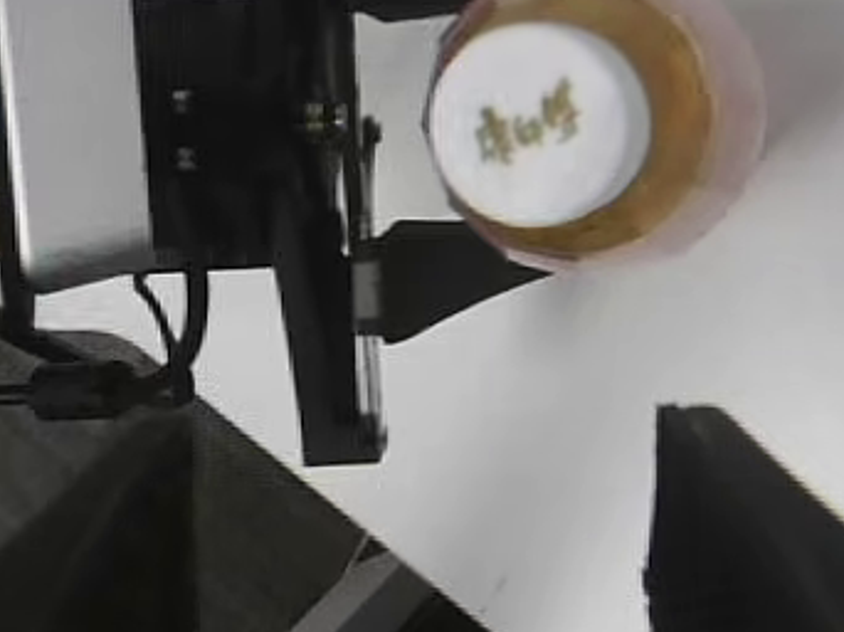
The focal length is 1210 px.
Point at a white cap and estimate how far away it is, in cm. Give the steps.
Pixel: (541, 119)
Opposite edges: (428, 124), (650, 124)
Apparent span = 650 − 428 = 222 px
Physical span ≈ 3.5 cm
Distance from the camera = focal length × physical span / apparent span = 1210 × 3.5 / 222 = 19.1 cm
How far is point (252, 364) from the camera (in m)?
0.456
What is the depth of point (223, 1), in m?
0.265
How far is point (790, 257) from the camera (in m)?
0.370
